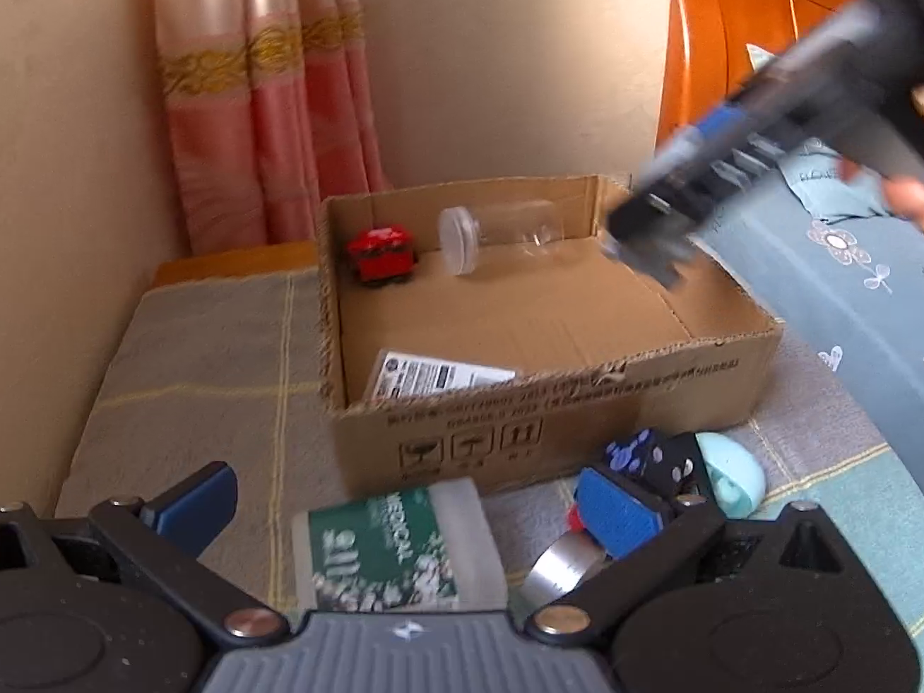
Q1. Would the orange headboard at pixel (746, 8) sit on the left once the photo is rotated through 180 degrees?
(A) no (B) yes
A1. B

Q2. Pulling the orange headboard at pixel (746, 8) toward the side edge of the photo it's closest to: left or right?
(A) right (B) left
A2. A

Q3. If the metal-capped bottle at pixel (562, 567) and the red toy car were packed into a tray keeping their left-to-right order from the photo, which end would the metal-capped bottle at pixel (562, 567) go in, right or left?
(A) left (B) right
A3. B

